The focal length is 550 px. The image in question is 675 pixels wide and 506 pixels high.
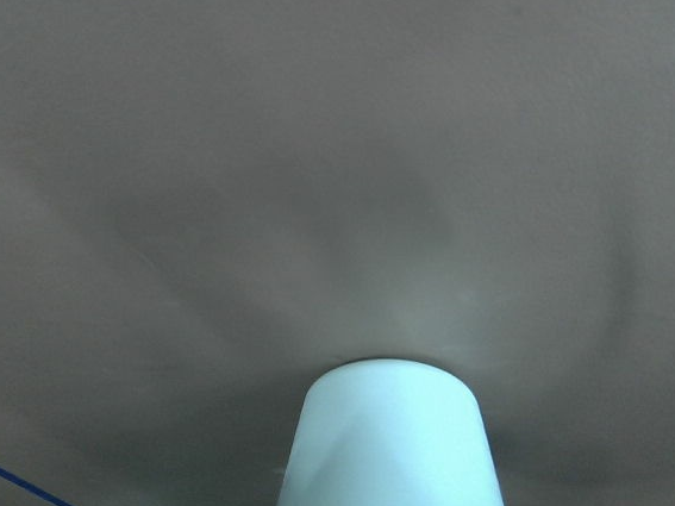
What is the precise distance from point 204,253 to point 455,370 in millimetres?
88

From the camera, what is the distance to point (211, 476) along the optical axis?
0.262 metres

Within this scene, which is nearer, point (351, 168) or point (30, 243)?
point (351, 168)

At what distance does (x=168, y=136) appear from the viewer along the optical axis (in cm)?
11.5

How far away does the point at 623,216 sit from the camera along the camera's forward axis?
12.3 cm

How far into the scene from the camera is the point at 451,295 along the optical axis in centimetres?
14.9

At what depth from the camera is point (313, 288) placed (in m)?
0.150

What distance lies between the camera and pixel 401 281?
0.145m

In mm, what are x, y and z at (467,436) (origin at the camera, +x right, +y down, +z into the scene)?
(37, 52, 159)

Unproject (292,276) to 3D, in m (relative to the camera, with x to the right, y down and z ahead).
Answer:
(-0.012, 0.006, 0.147)

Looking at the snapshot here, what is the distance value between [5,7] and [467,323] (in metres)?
0.130

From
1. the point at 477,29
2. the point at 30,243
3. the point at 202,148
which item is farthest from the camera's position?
the point at 30,243

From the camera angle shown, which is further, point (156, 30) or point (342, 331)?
point (342, 331)

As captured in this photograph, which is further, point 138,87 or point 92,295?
point 92,295

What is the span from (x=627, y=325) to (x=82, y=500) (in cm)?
29.0

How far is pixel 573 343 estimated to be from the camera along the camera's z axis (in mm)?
161

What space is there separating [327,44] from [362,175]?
1.20 inches

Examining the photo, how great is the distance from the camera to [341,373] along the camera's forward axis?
0.173 metres

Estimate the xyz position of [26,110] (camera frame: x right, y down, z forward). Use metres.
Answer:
(-0.064, -0.029, 0.112)

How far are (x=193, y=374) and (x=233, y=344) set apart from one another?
0.026 metres

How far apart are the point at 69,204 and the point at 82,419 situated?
0.420 feet

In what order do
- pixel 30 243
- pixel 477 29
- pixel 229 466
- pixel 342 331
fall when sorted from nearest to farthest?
pixel 477 29 < pixel 30 243 < pixel 342 331 < pixel 229 466

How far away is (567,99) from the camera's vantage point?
0.103m
